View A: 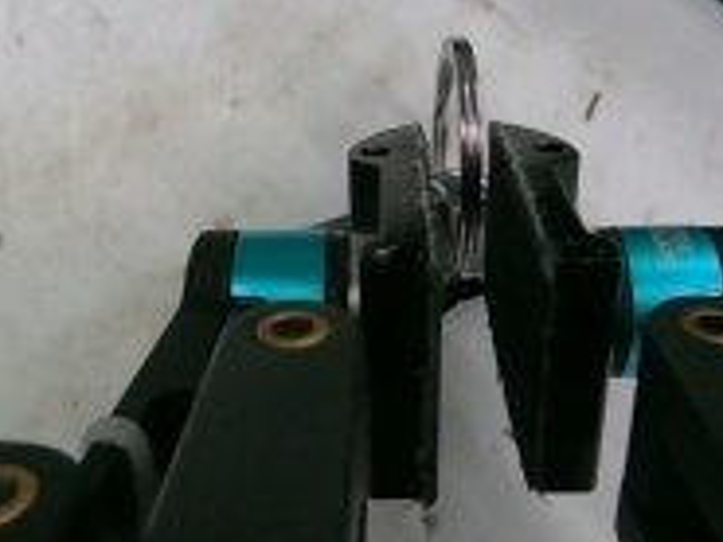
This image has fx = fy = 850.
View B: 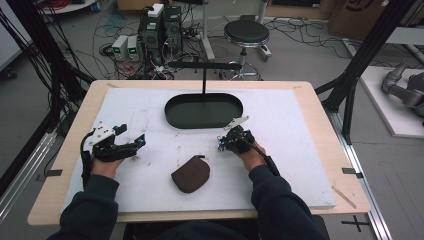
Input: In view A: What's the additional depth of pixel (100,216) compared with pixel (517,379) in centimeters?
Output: 2.9
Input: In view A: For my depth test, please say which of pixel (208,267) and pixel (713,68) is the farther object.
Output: pixel (713,68)
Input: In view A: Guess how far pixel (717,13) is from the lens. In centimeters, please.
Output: 13.5
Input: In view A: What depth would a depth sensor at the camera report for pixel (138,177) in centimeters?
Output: 12.0
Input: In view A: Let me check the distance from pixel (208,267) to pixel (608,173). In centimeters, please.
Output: 6.5
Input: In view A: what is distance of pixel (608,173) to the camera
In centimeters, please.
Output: 12.4
